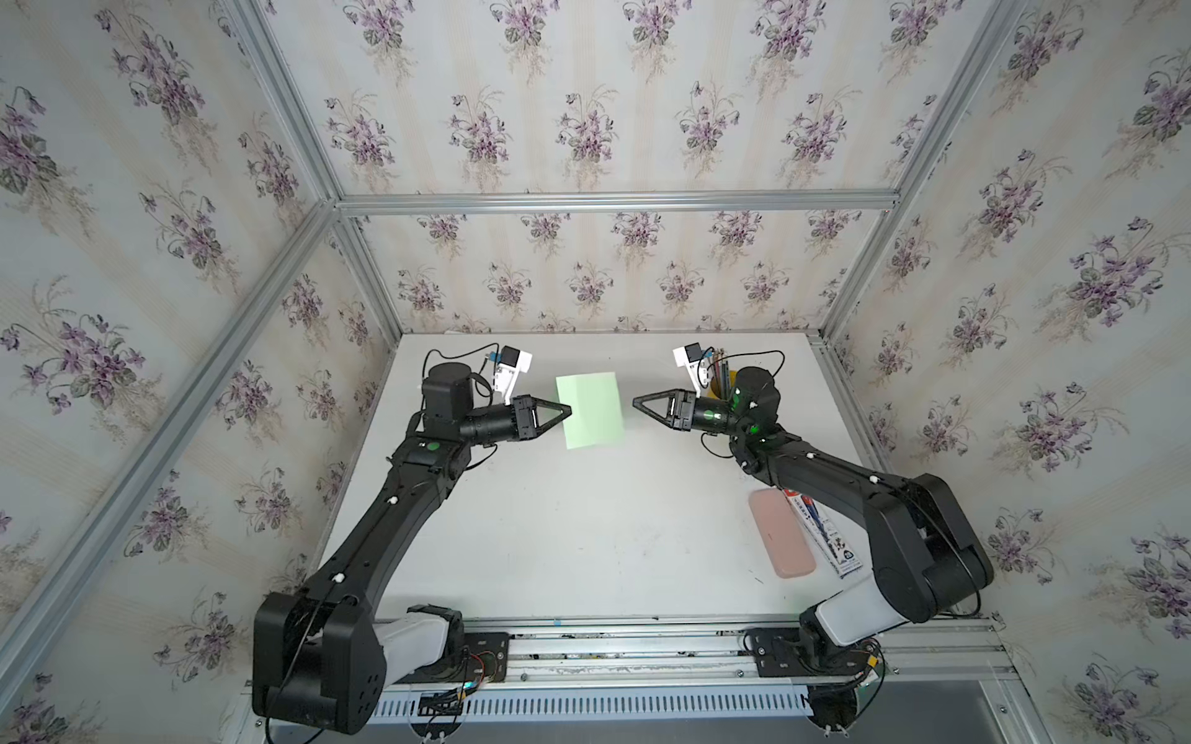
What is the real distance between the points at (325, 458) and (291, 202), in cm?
50.9
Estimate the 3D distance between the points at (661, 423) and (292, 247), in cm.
73.6
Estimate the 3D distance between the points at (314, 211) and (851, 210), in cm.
114.6
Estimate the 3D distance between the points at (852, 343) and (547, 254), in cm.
82.4
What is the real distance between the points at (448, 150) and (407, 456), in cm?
65.2
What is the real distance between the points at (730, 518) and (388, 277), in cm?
97.7
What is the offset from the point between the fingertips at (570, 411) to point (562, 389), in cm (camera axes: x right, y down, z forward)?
-1.4, -3.5, 1.0
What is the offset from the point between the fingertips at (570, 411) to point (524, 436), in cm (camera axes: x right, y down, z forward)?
-6.2, 3.0, -7.9
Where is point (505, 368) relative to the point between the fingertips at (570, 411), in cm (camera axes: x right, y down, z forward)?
-9.7, -6.8, -3.6
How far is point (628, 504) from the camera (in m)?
0.920
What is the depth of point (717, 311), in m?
1.237
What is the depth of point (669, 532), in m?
0.887
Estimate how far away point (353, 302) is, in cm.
107.0
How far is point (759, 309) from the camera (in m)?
1.228
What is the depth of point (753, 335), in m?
1.249
